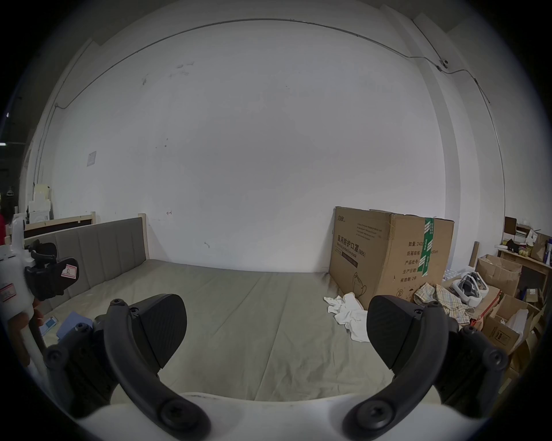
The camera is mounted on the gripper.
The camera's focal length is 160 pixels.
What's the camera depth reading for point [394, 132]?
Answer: ~106.4cm.
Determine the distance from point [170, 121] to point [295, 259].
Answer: ~154.4cm.
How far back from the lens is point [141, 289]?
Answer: ~65.7cm.
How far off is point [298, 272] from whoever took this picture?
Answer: ~118.9cm.
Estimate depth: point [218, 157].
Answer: ~108.3cm.
